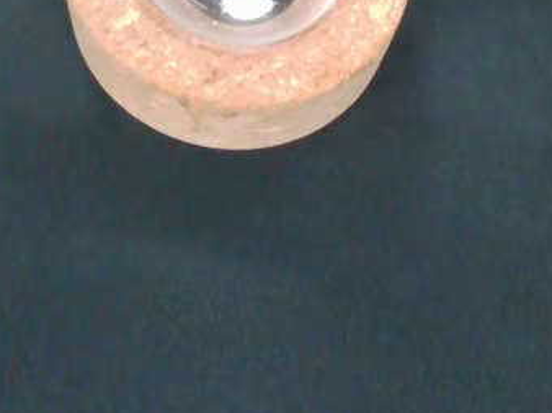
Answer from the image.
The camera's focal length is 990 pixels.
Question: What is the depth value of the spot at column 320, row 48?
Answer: 8.5 inches

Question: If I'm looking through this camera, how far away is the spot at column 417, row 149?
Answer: 9.5 inches

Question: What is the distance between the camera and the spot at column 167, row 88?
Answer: 8.3 inches

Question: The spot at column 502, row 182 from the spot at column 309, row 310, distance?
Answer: 2.3 inches

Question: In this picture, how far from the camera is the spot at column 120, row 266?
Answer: 8.9 inches

